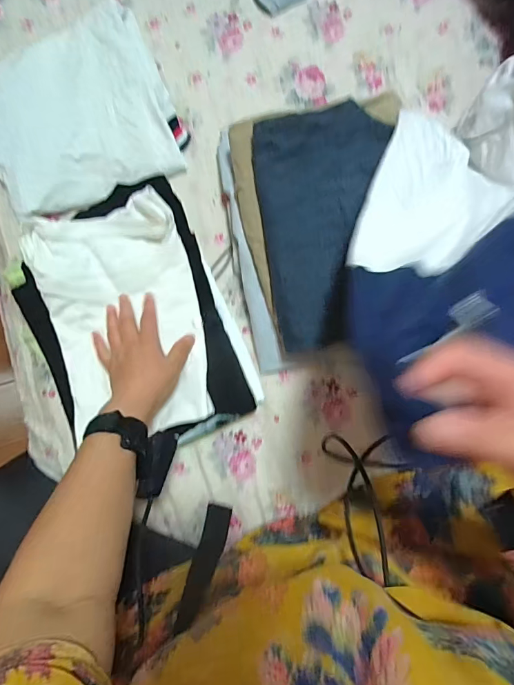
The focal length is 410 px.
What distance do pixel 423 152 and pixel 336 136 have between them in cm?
10.0

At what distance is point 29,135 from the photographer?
1.737ft

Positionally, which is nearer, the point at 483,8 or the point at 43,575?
the point at 43,575

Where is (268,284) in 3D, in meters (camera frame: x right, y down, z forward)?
(0.013, -0.071, 0.503)

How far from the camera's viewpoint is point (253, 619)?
0.944 ft

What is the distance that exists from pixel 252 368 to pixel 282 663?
329mm

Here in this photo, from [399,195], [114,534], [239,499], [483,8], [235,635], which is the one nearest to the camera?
[235,635]

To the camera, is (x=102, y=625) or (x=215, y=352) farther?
(x=215, y=352)

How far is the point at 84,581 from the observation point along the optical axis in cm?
30.1

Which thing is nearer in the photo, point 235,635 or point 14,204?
point 235,635

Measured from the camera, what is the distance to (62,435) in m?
0.52

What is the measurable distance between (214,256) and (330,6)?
0.40 m

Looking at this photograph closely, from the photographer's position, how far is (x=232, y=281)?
556 mm

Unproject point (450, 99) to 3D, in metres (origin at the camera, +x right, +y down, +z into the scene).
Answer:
(0.268, -0.337, 0.577)

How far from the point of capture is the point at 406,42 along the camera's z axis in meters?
0.59

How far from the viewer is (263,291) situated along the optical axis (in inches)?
20.03

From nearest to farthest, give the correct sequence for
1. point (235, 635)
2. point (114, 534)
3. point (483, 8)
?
point (235, 635)
point (114, 534)
point (483, 8)

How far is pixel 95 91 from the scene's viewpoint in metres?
0.55

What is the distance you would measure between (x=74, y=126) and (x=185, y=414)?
0.40 meters

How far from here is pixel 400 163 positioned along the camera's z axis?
446 mm

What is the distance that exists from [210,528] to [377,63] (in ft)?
2.19

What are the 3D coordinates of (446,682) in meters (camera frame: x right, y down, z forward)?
(0.099, 0.179, 0.211)

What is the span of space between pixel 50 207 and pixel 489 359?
54.4 centimetres
